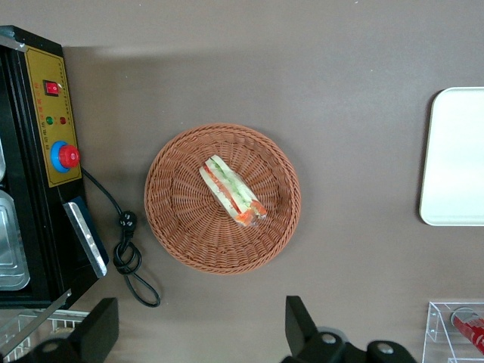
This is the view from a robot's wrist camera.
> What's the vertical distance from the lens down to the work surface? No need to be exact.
58 cm
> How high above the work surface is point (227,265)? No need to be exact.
4 cm
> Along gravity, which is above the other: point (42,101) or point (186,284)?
point (42,101)
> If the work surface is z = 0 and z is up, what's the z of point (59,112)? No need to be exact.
6 cm
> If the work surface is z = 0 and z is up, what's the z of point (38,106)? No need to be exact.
11 cm
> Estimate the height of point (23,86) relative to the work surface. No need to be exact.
13 cm
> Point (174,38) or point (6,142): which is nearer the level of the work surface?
point (174,38)
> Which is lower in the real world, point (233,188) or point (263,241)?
point (263,241)
